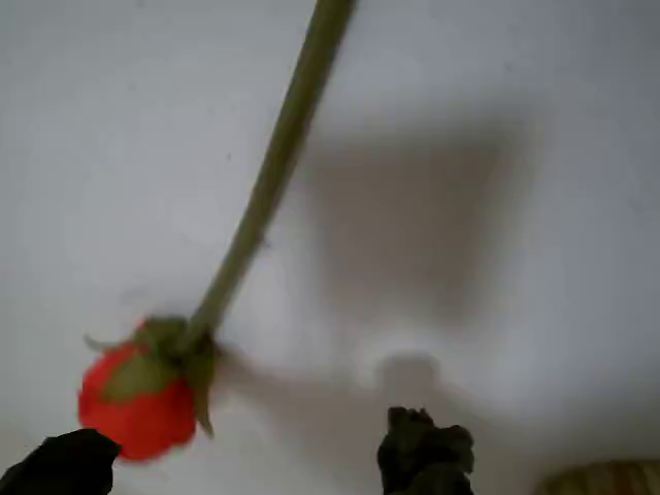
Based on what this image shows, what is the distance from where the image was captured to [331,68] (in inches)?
3.70

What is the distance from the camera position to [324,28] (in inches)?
3.46
